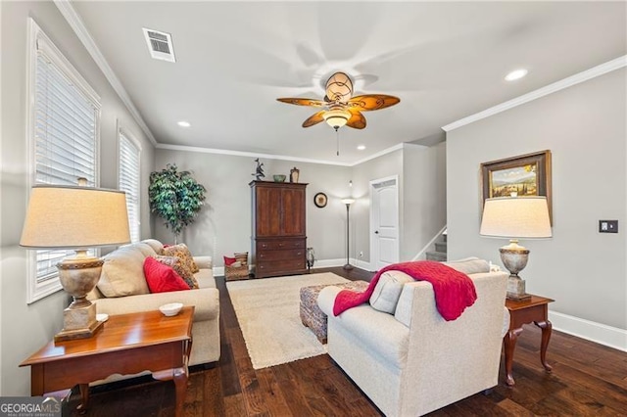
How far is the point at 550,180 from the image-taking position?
2967mm

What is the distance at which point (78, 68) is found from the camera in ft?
6.79

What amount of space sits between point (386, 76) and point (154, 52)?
216cm

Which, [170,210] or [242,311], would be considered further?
[170,210]

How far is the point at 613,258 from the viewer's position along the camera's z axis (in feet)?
8.28

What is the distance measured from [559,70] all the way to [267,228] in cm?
471

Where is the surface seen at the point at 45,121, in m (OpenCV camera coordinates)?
(-1.67, -0.54, 1.66)

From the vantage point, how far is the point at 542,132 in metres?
3.05

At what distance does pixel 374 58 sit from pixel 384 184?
369cm

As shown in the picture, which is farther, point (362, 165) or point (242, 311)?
point (362, 165)

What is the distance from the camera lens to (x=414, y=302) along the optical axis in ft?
4.68

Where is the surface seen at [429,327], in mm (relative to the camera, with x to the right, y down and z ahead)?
(656, 673, 1502)

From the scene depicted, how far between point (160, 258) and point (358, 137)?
143 inches

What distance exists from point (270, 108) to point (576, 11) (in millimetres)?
2886

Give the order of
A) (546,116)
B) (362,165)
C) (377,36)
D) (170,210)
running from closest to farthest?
(377,36)
(546,116)
(170,210)
(362,165)

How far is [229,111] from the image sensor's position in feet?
11.7

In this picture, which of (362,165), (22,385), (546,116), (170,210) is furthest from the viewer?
(362,165)

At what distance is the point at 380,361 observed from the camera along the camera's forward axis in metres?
1.61

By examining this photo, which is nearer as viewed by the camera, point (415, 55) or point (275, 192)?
point (415, 55)

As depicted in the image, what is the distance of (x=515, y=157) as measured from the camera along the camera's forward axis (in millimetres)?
3262

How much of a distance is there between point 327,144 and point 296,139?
68 cm

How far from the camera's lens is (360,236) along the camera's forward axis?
260 inches

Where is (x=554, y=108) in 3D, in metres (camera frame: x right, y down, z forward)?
(2.67, -1.11, 2.94)
